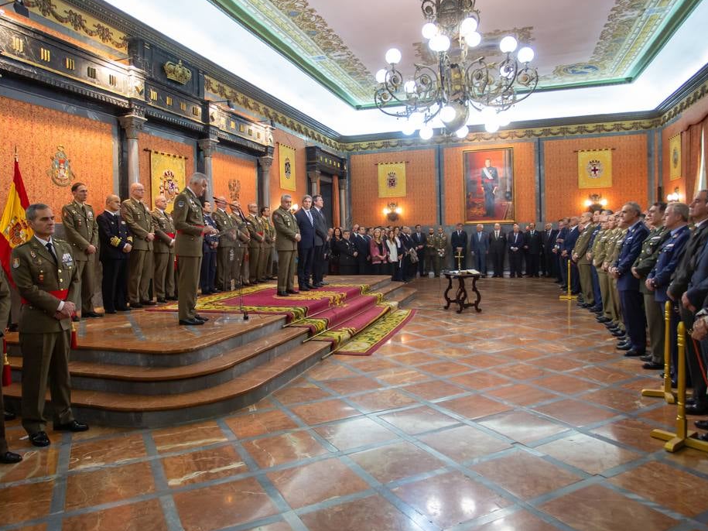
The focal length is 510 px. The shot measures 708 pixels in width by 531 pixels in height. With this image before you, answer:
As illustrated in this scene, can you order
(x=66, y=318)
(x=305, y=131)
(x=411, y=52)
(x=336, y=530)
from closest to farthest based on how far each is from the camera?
(x=336, y=530) < (x=66, y=318) < (x=411, y=52) < (x=305, y=131)

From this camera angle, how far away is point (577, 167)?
1525 cm

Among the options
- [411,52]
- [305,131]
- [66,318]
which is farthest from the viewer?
[305,131]

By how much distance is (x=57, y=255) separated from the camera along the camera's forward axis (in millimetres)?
3441

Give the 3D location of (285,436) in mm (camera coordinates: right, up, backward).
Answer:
(-457, -1127, -3399)

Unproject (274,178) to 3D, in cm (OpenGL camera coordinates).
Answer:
(-187, 204, -1192)

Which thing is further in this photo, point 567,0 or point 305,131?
point 305,131

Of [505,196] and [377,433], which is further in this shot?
[505,196]

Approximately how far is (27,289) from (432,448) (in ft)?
9.03

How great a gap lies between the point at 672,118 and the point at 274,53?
10.1 m

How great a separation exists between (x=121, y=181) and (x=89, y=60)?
5.44 ft

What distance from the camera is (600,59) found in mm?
12081

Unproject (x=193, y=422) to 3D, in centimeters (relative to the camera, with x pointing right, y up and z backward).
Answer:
(-116, -113, -371)

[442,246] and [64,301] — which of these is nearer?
[64,301]

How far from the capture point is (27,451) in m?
3.21

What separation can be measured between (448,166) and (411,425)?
1366cm

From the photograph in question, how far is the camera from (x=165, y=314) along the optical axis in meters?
6.20

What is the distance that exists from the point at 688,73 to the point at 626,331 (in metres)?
9.00

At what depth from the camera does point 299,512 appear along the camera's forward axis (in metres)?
2.44

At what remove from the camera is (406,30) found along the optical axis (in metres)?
9.97

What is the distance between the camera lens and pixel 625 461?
2.95 meters

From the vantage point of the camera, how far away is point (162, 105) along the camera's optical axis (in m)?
7.86

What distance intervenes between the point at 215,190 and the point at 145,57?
2733mm
